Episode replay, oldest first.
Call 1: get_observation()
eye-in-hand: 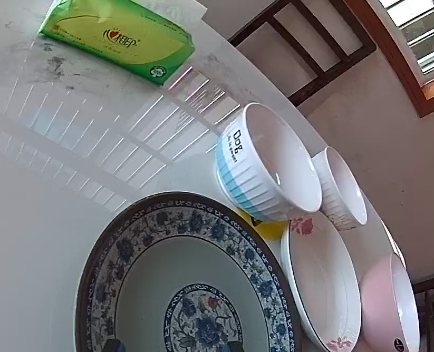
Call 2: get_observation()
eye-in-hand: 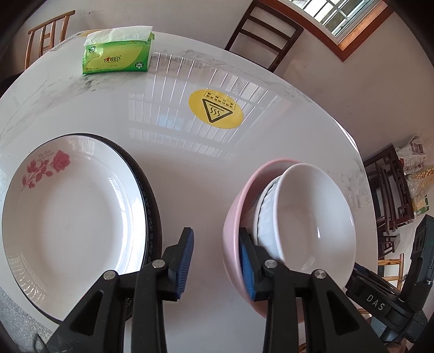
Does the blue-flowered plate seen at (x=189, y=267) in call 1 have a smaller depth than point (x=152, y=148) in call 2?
No

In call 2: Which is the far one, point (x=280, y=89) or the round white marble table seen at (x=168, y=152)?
Point (x=280, y=89)

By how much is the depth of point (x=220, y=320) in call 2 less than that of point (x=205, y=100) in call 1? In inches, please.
9 inches

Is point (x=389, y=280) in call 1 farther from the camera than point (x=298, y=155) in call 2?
Yes

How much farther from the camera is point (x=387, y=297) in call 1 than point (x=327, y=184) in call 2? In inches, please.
8 inches

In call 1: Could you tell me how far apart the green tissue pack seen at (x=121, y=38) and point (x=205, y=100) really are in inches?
5 inches

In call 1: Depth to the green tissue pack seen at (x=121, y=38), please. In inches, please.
10 inches

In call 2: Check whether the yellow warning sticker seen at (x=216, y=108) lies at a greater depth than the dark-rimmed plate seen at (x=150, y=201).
Yes

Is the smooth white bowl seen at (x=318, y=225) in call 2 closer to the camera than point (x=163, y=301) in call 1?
Yes

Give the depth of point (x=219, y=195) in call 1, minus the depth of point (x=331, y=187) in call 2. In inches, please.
6 inches

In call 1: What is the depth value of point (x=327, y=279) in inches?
15 inches

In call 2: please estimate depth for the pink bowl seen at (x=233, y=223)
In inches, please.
4 inches

